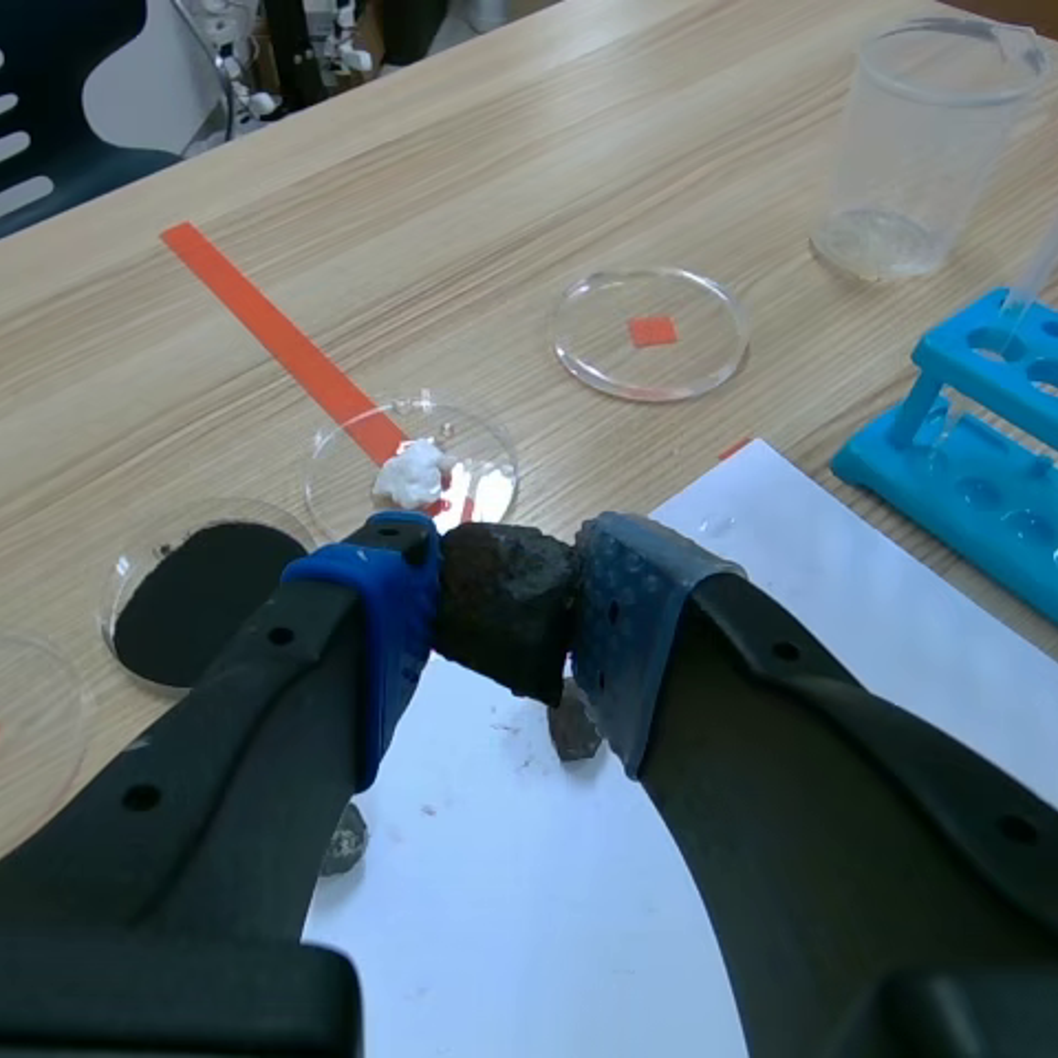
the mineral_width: 2.3 cm
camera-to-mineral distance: 14.5 cm
